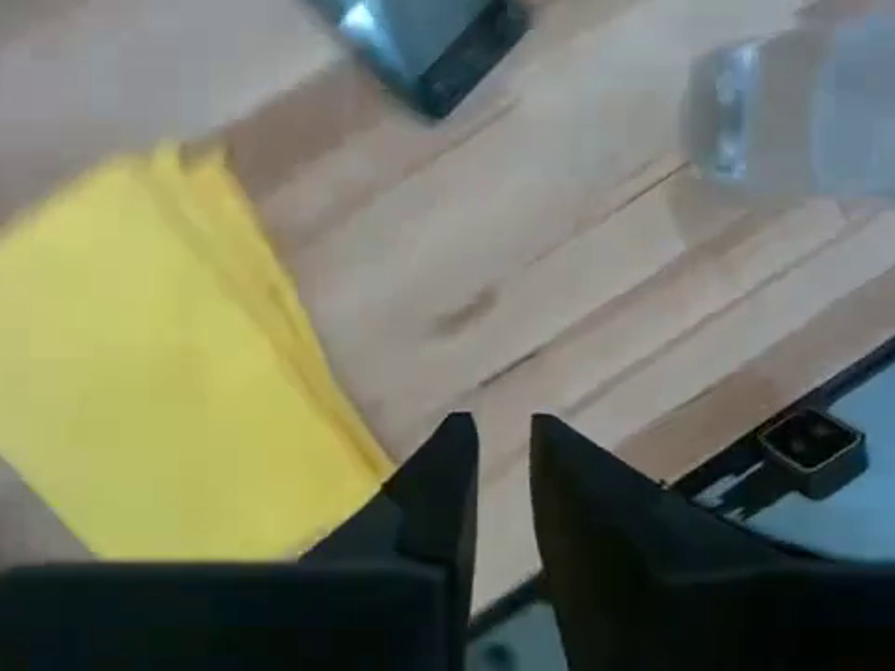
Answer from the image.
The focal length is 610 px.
How much does the wrist need to advance for the fingertips to be even with the microfiber cloth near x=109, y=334?
a) 31.1cm
b) 5.2cm
c) 9.4cm
d) 17.1cm
-> d
Is the phone near x=429, y=43 inside 50cm of the manipulator's finger tips?
a) No
b) Yes
-> b
Does the microfiber cloth sit on the left-hand side of the gripper in this picture?
a) Yes
b) No
-> a
